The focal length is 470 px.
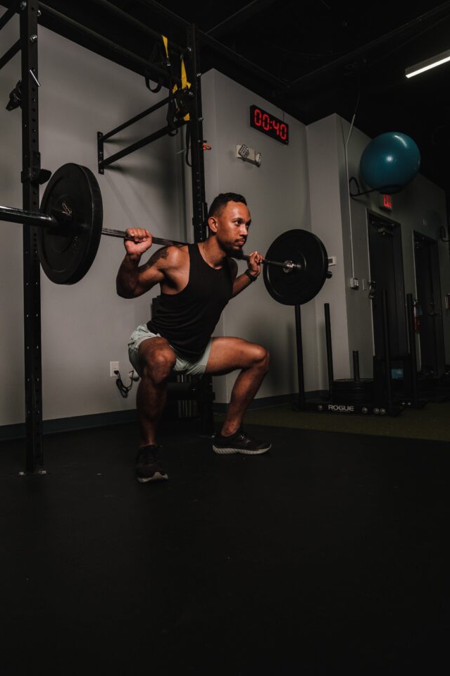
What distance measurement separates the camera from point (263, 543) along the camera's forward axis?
43.2 inches

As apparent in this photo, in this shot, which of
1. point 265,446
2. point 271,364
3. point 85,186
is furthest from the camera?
point 271,364

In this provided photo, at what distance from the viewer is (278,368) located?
398 centimetres

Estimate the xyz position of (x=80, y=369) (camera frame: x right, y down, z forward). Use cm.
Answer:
(-90, 20, 294)

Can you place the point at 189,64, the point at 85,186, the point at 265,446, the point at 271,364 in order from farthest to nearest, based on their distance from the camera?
1. the point at 271,364
2. the point at 189,64
3. the point at 265,446
4. the point at 85,186

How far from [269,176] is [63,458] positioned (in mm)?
2934

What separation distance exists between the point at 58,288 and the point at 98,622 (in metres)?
2.37

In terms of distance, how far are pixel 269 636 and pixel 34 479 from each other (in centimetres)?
128

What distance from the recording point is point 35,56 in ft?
6.18

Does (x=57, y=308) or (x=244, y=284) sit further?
(x=57, y=308)

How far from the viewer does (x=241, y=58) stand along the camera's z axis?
348 centimetres

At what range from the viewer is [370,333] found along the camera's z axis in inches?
180

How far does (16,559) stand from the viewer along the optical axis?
1055 mm

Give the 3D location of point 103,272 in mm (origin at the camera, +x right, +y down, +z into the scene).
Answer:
(-800, -432, 3112)

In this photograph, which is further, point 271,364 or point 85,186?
point 271,364

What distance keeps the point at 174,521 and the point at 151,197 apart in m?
2.69

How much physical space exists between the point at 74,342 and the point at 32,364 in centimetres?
111

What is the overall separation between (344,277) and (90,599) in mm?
3720

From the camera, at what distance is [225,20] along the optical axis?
3207mm

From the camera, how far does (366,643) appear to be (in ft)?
2.32

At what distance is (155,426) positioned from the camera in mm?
1836

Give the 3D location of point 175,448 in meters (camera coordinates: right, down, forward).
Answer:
(-0.24, 0.52, 2.22)
